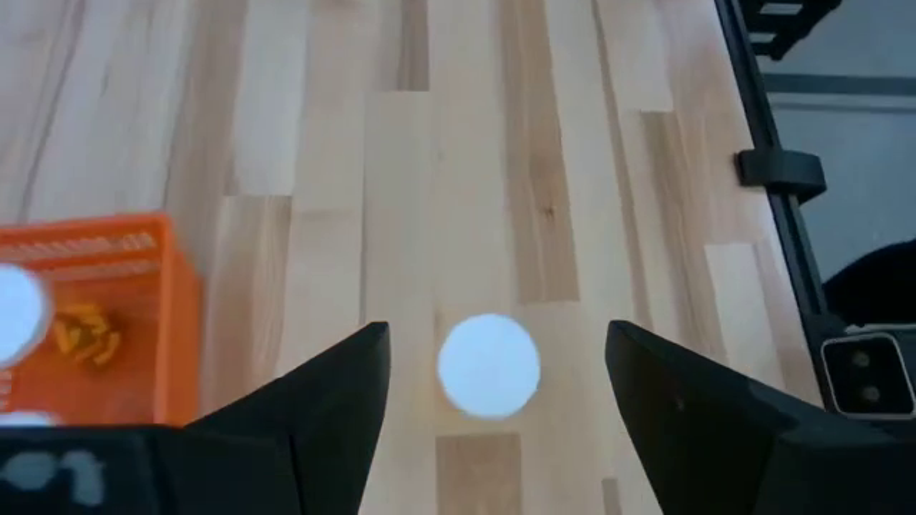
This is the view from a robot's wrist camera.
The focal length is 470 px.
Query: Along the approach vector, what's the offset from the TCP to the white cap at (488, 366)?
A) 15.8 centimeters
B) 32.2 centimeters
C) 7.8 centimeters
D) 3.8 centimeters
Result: C) 7.8 centimeters
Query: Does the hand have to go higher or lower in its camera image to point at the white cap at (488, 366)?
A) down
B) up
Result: A) down
